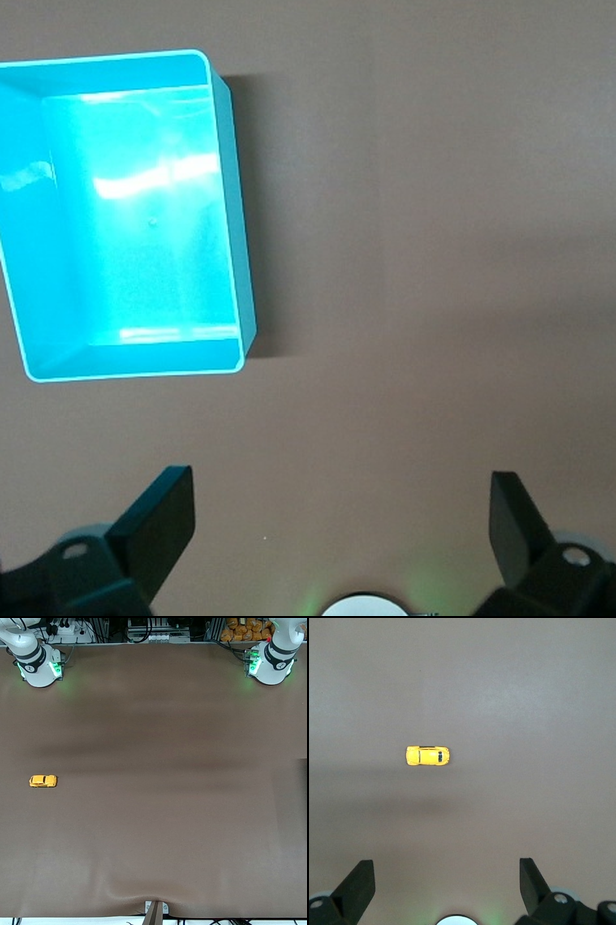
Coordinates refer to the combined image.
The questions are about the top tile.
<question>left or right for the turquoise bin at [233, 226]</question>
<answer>left</answer>
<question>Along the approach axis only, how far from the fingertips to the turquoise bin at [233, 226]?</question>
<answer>15.5 in</answer>
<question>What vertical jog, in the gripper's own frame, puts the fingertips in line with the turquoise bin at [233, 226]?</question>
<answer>4.7 in up</answer>
